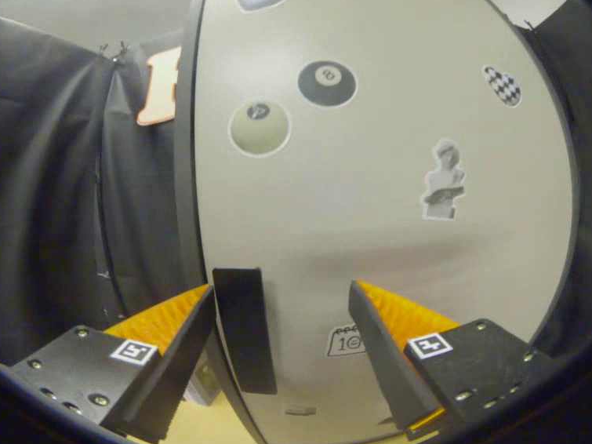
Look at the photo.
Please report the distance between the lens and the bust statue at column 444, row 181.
15 centimetres
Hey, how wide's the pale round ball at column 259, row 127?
4 centimetres
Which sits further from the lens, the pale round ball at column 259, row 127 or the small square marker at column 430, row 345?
the pale round ball
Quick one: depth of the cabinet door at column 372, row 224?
15 centimetres
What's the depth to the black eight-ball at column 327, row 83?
15 centimetres
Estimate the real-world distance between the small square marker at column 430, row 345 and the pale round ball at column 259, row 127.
16 centimetres
